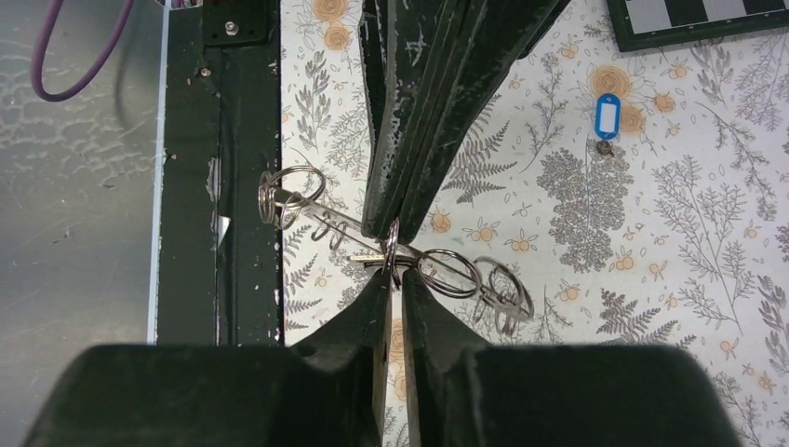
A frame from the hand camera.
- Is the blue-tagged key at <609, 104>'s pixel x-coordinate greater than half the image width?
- Yes.
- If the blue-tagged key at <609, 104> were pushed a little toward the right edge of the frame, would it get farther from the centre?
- Yes.
